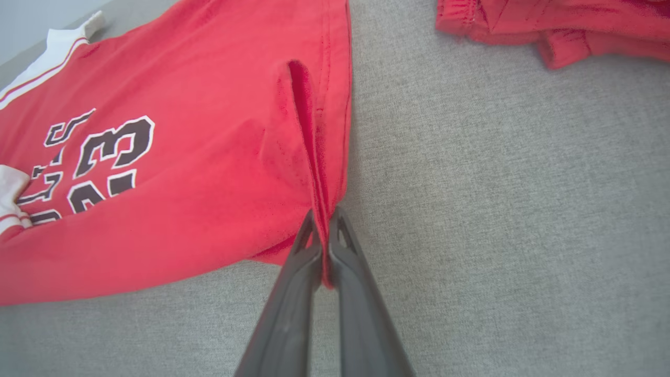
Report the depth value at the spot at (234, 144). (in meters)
0.166
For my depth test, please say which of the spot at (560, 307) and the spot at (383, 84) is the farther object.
spot at (383, 84)
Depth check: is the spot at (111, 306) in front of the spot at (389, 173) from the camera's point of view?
Nope
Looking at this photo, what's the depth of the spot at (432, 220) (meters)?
0.140
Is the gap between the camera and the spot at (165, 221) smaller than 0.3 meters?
Yep
